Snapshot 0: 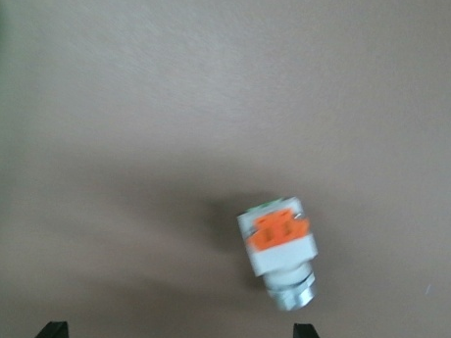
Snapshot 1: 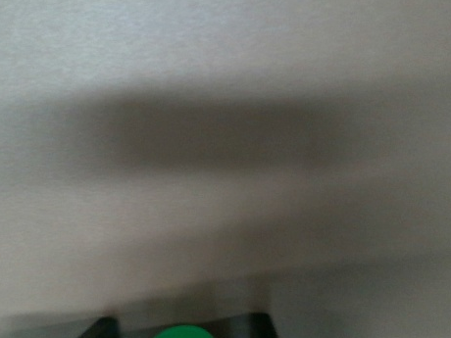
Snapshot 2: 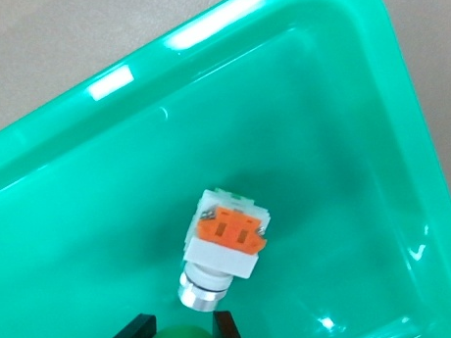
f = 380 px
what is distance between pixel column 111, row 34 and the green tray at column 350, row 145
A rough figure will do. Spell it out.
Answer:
One hundred forty millimetres
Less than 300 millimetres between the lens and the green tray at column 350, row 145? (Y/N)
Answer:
Y
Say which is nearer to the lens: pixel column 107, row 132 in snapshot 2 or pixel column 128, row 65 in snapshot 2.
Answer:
Pixel column 128, row 65 in snapshot 2
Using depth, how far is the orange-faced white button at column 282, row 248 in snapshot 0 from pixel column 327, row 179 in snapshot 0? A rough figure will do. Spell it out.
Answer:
Fifty-eight millimetres
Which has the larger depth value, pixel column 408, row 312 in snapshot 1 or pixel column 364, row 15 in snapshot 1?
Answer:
Pixel column 408, row 312 in snapshot 1
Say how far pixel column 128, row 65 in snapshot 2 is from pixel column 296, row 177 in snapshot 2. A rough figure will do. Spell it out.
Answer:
One hundred ten millimetres
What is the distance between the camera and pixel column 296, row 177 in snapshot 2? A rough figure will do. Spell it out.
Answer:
Two hundred twenty millimetres
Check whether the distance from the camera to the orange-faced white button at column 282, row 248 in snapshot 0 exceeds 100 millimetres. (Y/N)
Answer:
Y
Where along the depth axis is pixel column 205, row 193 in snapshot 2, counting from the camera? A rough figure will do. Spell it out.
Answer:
One hundred ninety-eight millimetres
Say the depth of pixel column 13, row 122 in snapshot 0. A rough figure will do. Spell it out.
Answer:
Two hundred thirty-eight millimetres
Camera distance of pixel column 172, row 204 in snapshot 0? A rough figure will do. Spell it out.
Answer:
Two hundred fifty-three millimetres
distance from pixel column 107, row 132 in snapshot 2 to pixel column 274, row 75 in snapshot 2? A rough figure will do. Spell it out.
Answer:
Ninety-five millimetres
